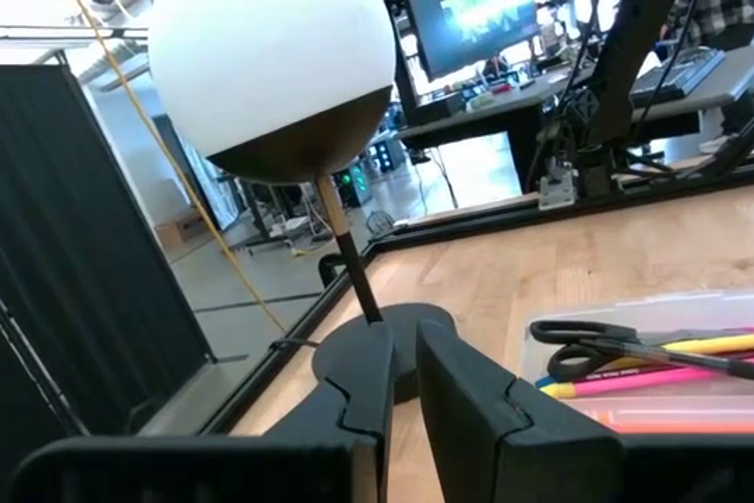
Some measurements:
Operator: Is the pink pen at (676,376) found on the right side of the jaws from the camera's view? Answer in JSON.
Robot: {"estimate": true}
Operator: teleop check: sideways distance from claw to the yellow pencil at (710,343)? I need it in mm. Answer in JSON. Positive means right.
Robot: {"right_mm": 246}
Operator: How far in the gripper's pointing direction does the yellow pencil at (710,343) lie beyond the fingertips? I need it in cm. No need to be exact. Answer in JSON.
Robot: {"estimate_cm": 19}
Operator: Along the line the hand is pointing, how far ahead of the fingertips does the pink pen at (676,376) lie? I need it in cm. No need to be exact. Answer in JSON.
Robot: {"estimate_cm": 18}
